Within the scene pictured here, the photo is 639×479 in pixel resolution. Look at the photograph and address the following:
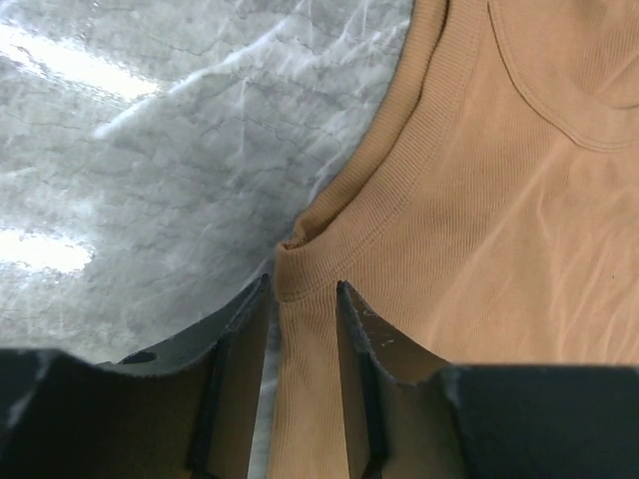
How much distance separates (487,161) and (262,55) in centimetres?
12.3

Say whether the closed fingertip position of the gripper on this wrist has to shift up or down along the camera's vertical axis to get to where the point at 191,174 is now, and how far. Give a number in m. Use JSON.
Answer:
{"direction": "up", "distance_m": 0.044}

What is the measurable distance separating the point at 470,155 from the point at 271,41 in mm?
109

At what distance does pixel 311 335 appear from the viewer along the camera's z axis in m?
0.184

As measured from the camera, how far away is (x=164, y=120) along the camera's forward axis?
0.141 m

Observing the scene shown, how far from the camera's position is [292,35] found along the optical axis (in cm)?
14.9

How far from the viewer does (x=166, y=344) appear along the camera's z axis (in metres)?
0.084

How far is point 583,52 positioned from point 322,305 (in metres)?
0.191

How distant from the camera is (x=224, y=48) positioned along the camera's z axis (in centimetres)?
14.2

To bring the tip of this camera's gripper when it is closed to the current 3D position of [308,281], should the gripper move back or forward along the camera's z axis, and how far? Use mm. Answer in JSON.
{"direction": "forward", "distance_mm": 25}

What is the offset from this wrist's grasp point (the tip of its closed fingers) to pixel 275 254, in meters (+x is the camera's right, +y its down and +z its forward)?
(-0.013, -0.012, 0.020)

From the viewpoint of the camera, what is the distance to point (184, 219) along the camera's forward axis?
15.2cm

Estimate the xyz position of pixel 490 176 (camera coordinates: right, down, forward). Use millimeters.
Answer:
(89, -34, 200)

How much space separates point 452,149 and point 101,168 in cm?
15.1

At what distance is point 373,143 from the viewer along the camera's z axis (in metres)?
0.171

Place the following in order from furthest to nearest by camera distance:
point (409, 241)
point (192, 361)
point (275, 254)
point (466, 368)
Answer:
1. point (409, 241)
2. point (275, 254)
3. point (192, 361)
4. point (466, 368)

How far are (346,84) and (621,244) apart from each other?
235 mm

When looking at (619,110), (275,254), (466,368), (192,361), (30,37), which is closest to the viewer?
(466,368)

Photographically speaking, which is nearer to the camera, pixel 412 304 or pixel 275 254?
pixel 275 254

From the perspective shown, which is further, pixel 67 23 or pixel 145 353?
pixel 67 23

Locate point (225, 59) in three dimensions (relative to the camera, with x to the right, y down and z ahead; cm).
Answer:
(-3.4, -6.7, 14.3)

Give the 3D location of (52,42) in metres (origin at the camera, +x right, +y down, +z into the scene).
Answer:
(-0.085, -0.064, 0.124)

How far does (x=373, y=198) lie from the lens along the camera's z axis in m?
0.177

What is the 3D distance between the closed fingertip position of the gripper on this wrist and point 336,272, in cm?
3.3

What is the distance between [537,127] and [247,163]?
155 mm

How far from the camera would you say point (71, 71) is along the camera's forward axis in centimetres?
12.7

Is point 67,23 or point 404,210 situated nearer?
point 67,23
